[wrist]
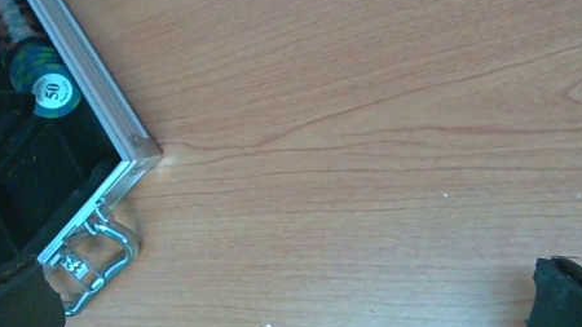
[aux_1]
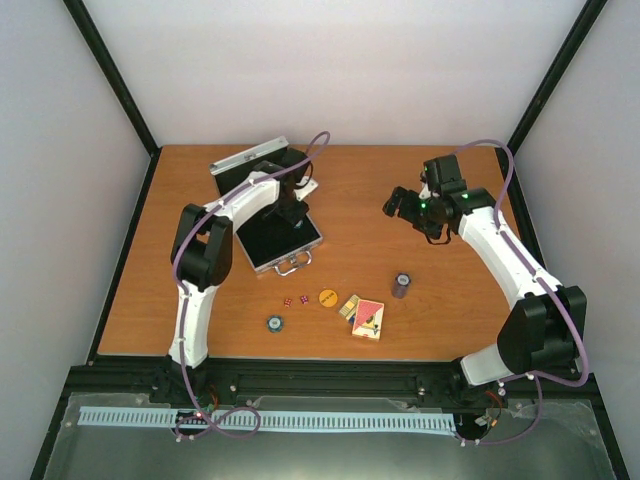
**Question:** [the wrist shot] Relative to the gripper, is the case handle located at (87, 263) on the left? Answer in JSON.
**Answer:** {"answer": true}

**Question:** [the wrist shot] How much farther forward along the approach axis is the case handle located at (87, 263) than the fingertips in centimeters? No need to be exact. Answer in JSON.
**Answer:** {"answer_cm": 20}

